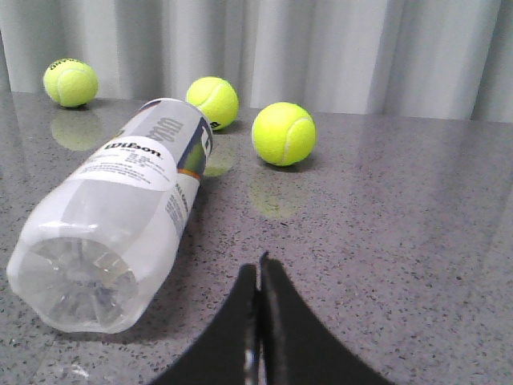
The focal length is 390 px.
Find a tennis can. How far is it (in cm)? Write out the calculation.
Position in the image: (128, 217)
Endpoints: (66, 179), (176, 252)
Size in pixels = sqrt((176 - 66)^2 + (252 - 179)^2) = 132 px
Physical size ≈ 6.9 cm
Distance from the camera = focal length * physical size / size in pixels = 390 * 6.9 / 132 = 20.4 cm
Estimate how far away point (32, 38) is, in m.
0.589
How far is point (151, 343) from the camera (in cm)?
20.3
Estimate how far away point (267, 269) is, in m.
0.107
